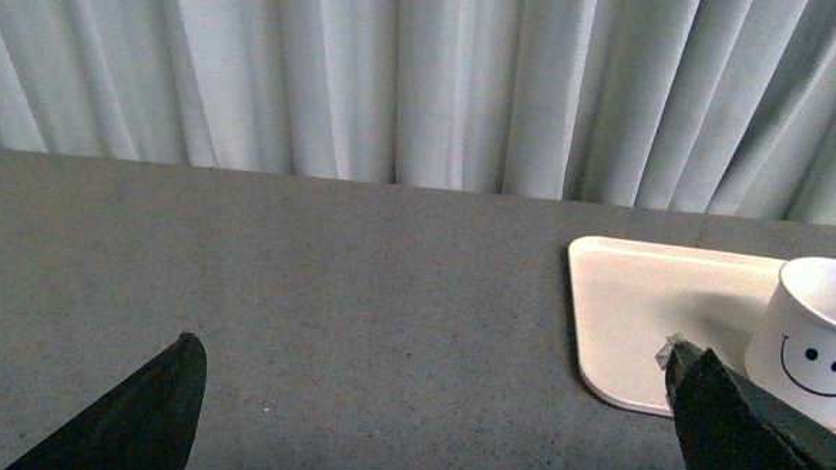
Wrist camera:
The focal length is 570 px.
Measured left/right from the fingertips, the mug at (789, 356) sits 27.7 cm right.
The approach depth from the fingertips to the mug at (789, 356) is about 22.0 cm.
